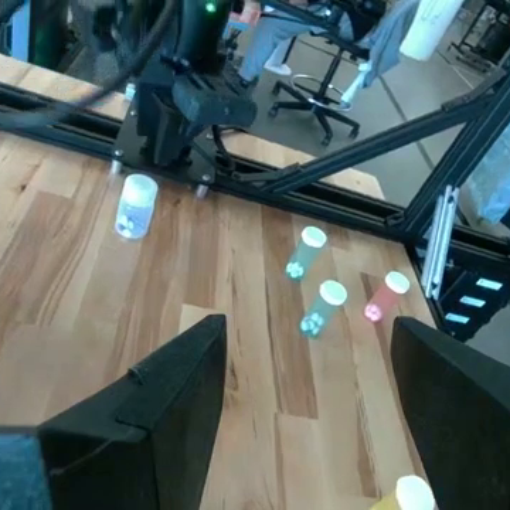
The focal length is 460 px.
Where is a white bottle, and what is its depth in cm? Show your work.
Pixel: (139, 189)
Edge pixels: (129, 238), (142, 174)
Span in the image = √((142 - 129)² + (238 - 174)²) = 65 px
Physical span ≈ 6.9 cm
Distance = focal length · physical span / span in the image = 460 · 6.9 / 65 = 48.8 cm
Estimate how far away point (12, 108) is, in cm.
55.3
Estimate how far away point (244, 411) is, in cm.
38.7
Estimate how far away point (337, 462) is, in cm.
38.6
